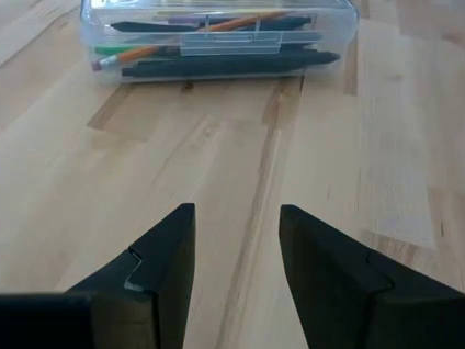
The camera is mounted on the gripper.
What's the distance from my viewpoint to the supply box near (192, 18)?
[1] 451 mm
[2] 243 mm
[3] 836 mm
[2]
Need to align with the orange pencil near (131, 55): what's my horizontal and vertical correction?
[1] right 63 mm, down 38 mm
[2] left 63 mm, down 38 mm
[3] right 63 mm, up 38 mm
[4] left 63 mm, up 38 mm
[4]
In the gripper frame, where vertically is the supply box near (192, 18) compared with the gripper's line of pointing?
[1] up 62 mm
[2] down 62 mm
[1]
